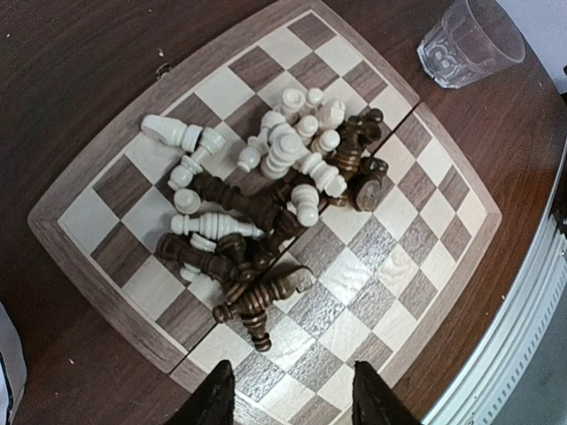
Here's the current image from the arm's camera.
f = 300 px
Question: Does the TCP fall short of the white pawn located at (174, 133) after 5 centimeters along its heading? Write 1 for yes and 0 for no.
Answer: 1

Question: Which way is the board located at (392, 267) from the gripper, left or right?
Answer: right

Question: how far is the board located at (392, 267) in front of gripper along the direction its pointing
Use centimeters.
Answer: 11.5 centimeters

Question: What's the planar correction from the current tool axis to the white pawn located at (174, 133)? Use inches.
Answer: 2.8 inches to the left and 2.6 inches up

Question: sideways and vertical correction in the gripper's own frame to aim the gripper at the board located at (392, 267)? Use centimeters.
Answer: 7.2 centimeters to the right and 3.1 centimeters down

